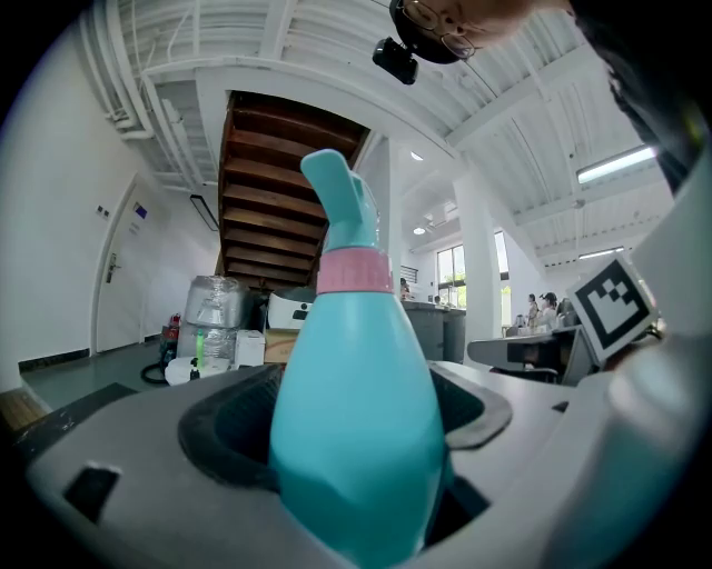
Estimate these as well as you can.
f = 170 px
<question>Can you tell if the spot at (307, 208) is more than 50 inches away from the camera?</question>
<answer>yes</answer>
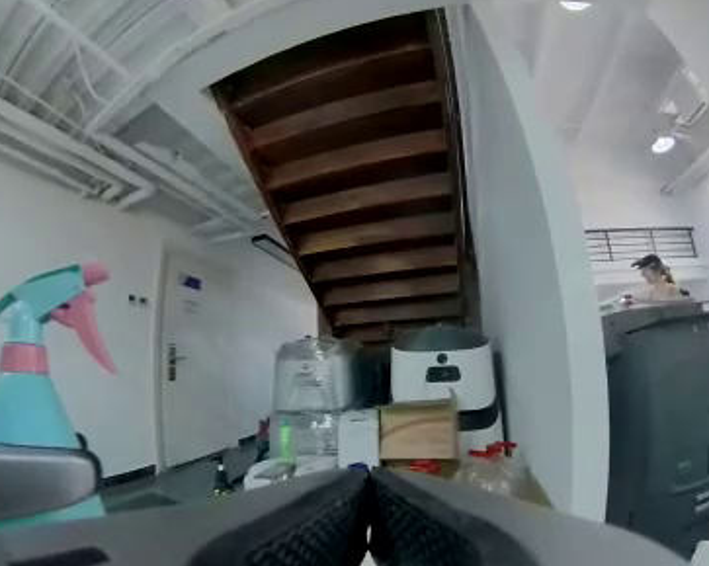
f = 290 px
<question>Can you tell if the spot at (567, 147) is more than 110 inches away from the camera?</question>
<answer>yes</answer>
